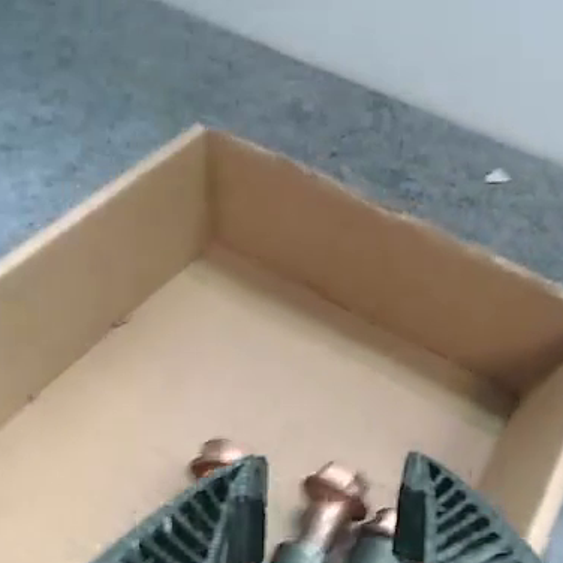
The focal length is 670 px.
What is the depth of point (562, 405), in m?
0.183
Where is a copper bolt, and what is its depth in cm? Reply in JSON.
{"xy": [219, 451], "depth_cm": 18.6}
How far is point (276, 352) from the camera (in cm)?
23.6
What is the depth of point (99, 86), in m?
0.336
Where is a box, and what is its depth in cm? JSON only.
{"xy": [225, 294], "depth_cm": 25.0}
